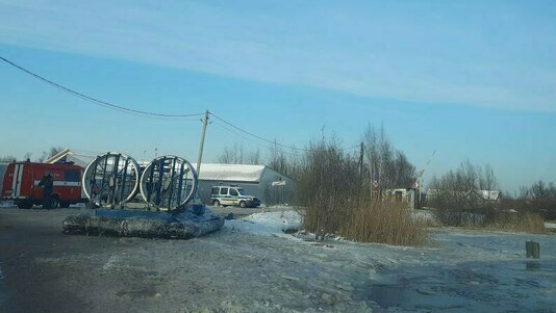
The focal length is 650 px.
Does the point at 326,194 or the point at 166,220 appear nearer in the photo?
the point at 166,220

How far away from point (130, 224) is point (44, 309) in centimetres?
895

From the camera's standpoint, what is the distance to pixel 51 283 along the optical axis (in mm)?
10184

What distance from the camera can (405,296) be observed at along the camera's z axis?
11.0 meters

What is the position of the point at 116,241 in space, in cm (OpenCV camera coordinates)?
(-393, 209, 1616)

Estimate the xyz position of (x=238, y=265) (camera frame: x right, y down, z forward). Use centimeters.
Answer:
(-75, 214, 1274)

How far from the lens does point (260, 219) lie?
2814cm

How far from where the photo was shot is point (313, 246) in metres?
17.9

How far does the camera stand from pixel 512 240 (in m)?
28.9

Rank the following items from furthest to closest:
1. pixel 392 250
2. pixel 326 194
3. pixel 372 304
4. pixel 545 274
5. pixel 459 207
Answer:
1. pixel 459 207
2. pixel 326 194
3. pixel 392 250
4. pixel 545 274
5. pixel 372 304

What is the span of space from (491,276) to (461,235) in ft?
56.7

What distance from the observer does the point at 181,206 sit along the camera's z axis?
1879cm

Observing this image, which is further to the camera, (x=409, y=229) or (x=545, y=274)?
(x=409, y=229)

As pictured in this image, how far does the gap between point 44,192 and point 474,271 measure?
2532 centimetres

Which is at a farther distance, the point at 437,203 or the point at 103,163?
the point at 437,203

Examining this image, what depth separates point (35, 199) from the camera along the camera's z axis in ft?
113

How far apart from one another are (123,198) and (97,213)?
1088 mm

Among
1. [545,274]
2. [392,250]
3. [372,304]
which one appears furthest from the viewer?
[392,250]

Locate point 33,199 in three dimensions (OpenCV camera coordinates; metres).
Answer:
(-12.44, 2.20, 34.23)

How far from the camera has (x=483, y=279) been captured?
13967 mm

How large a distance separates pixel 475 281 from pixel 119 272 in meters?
7.29

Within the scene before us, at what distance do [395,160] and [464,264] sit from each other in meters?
37.7

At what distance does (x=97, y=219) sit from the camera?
17.4 m
